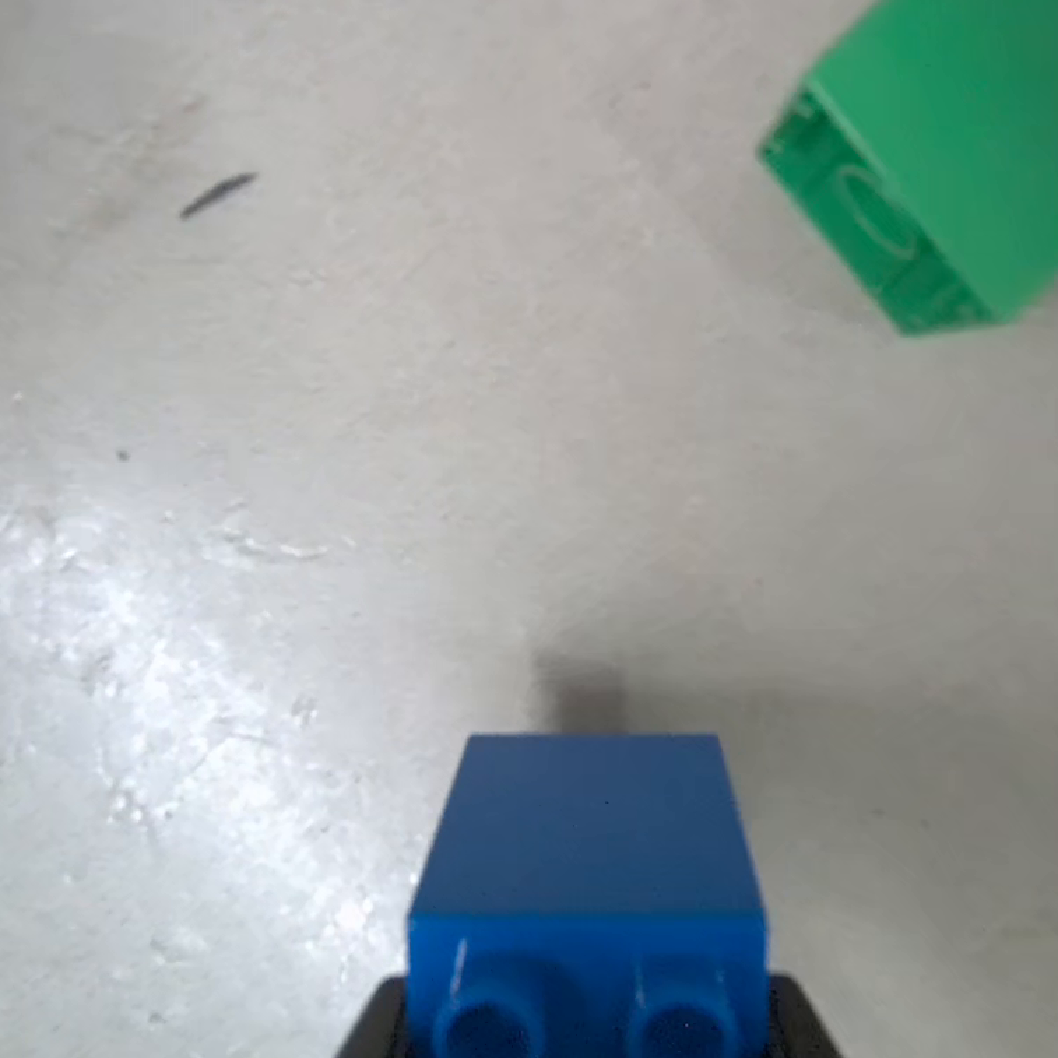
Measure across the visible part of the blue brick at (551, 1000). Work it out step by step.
True size ≈ 3.1 cm
Edges: (408, 1000), (766, 1000)
Size in pixels = 766 - 408 = 358 px
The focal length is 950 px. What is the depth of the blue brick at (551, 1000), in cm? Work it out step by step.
Depth = focal length × true size / size in pixels = 950 × 3.1 / 358 = 8.2 cm
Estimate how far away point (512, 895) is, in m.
0.085
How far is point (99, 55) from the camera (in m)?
0.125
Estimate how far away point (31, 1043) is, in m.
0.142
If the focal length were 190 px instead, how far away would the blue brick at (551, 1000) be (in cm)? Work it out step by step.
Depth = focal length × true size / size in pixels = 190 × 3.1 / 358 = 1.6 cm
